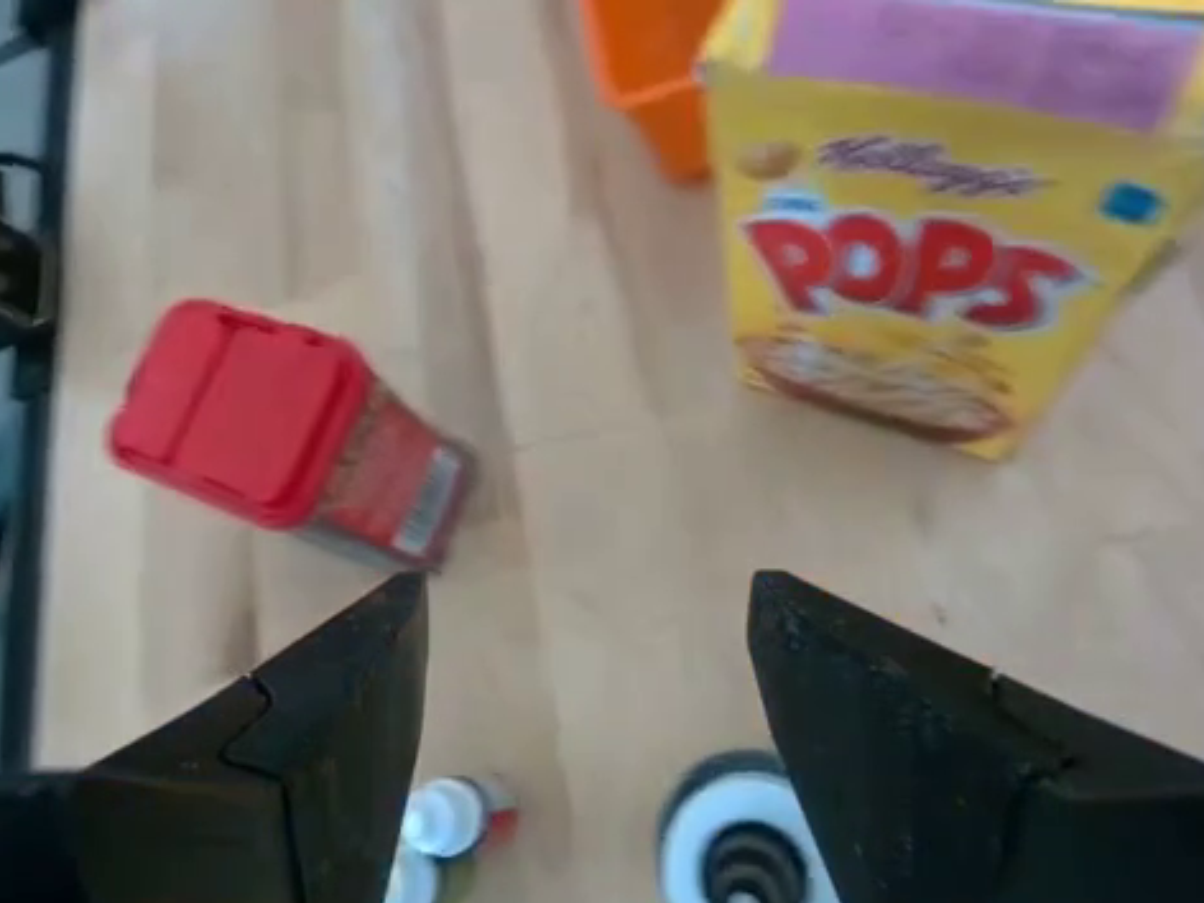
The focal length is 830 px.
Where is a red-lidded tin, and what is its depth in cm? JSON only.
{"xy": [261, 422], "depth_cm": 19.1}
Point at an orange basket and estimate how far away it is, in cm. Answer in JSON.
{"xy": [664, 39], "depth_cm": 28.0}
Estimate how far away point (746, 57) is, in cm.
13.0
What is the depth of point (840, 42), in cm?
12.3
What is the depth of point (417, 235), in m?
0.30
